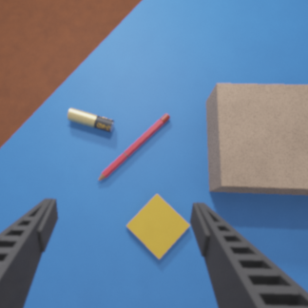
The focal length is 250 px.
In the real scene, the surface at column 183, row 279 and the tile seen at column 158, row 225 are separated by 73 mm, point to point.
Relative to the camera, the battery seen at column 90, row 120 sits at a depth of 347 mm.
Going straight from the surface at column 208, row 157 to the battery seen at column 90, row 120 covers 170 mm.
